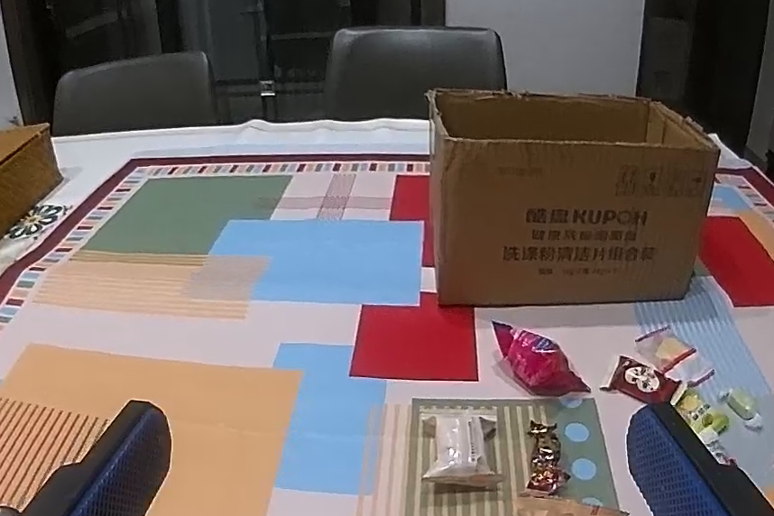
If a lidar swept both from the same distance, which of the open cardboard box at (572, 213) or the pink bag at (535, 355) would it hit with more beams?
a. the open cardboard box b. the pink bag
a
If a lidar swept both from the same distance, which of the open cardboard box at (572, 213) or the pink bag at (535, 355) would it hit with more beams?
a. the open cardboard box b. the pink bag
a
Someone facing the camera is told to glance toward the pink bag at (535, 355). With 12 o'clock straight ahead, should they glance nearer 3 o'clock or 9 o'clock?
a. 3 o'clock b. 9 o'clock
b
